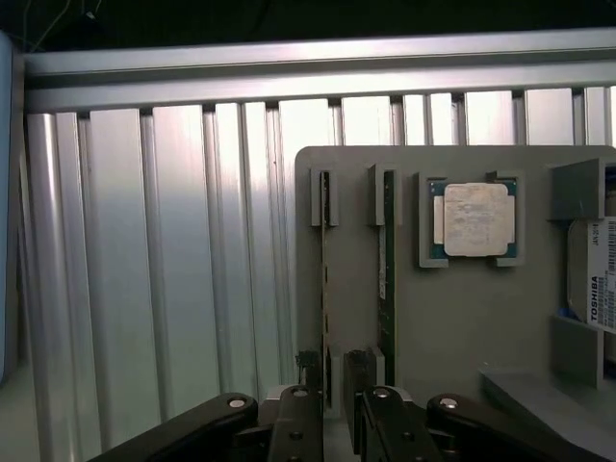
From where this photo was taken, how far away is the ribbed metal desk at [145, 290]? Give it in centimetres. 23.8 centimetres
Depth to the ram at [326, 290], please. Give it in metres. 0.227 metres
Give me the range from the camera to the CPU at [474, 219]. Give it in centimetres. 22.1 centimetres
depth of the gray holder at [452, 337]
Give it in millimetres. 236 millimetres
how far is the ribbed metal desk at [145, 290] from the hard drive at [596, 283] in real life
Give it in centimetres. 26.3 centimetres
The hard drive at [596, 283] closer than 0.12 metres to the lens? no
